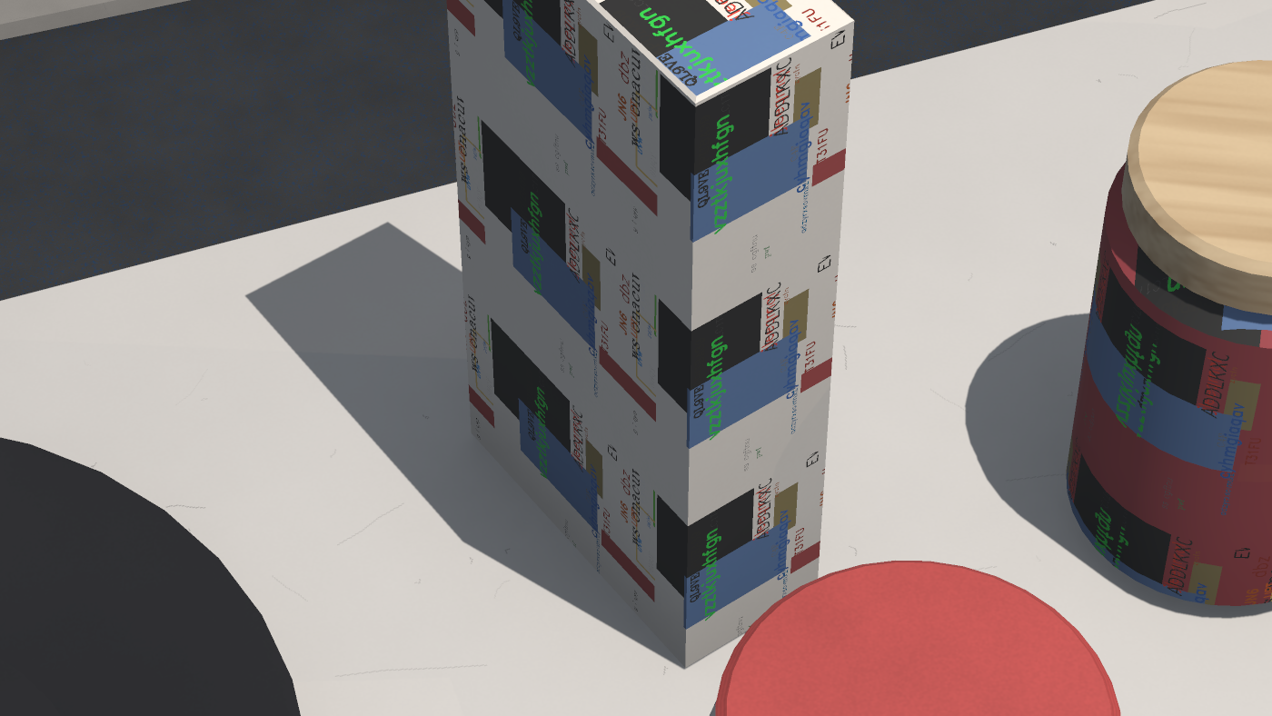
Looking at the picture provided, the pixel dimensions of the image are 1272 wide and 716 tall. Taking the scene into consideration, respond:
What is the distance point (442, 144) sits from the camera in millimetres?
2119

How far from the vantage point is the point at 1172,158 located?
696 millimetres

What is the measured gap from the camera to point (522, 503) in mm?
781

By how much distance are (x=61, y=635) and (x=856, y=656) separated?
0.671 ft

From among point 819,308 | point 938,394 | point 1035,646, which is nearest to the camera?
point 1035,646

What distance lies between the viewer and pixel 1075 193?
2.772ft

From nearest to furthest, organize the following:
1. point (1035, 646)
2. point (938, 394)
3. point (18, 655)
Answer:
point (1035, 646) < point (18, 655) < point (938, 394)

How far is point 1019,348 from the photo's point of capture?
0.81 meters

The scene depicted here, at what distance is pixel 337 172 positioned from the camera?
210.3 centimetres

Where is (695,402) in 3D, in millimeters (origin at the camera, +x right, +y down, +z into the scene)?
(12, 9, 683)

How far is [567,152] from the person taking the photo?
675 millimetres

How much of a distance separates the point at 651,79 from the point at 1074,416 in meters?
0.18

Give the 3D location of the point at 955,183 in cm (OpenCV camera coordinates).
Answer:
(7.9, -4.3, 84.7)

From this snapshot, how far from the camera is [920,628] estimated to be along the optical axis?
2.068ft

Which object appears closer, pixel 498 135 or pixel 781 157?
pixel 781 157

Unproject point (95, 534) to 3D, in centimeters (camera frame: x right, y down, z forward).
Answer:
(-11.9, 3.9, 75.7)

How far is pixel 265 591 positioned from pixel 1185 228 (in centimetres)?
22.2

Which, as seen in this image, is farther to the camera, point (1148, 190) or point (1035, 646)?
point (1148, 190)

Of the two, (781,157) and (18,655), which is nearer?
(781,157)

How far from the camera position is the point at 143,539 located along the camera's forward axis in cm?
75.5

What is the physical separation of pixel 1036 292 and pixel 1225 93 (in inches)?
4.87

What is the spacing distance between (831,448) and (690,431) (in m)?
0.11

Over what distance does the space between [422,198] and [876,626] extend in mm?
250
